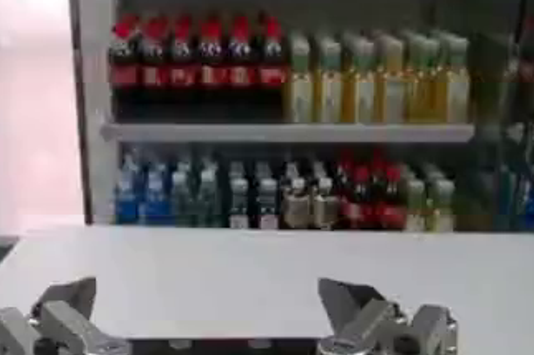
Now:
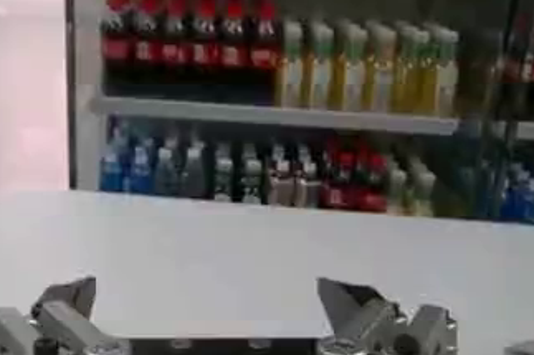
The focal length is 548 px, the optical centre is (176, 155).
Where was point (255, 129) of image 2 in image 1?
[268, 148]
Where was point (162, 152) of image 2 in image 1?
[176, 177]
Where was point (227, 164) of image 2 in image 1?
[241, 184]
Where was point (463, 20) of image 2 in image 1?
[471, 26]
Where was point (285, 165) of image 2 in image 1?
[300, 182]
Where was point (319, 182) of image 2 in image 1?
[336, 197]
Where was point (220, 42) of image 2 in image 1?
[228, 62]
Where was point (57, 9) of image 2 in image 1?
[61, 39]
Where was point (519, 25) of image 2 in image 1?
[529, 27]
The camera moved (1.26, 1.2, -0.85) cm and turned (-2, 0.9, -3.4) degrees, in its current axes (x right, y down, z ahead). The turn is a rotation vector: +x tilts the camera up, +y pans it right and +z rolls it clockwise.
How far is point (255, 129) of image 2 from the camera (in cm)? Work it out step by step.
Same point in image 1: (268, 148)
Lens distortion: small
Corrected for the turn = (268, 148) rotated by (2, -0.9, 3.4) degrees = (260, 134)
Parallax in x = 260 − 255 = 5 px, too small to triangulate
Depth by eye ≈ 158.4 cm
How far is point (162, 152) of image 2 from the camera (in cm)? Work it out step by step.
Same point in image 1: (176, 177)
Lens distortion: small
Corrected for the turn = (176, 177) rotated by (2, -0.9, 3.4) degrees = (167, 158)
Parallax in y = 158 − 152 = 6 px, too small to triangulate
Depth by eye ≈ 139.8 cm
